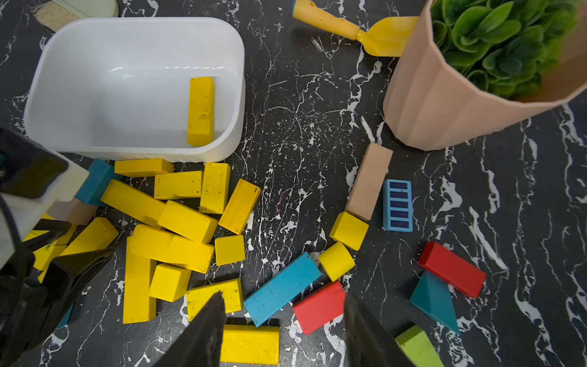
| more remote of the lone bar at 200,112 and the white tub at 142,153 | the lone bar |
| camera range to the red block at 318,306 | 228 millimeters |
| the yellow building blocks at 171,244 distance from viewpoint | 239 millimeters |
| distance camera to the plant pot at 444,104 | 182 millimeters |
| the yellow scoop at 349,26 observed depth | 297 millimeters |
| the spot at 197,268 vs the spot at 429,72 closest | the spot at 429,72 |
